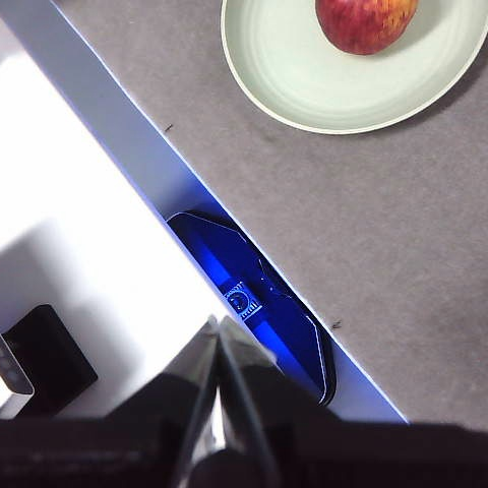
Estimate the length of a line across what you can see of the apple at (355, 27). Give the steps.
Physical span ≈ 6.0 cm
Edges: (321, 27), (406, 27)
Span in the image = 406 - 321 = 85 px
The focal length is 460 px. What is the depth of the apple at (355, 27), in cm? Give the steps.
Depth = focal length × physical span / span in the image = 460 × 6.0 / 85 = 32.5 cm
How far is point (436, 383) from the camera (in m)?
0.334
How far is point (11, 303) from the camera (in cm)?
41.8
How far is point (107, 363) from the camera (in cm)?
39.1
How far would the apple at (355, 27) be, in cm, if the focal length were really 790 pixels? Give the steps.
Depth = focal length × physical span / span in the image = 790 × 6.0 / 85 = 55.8 cm
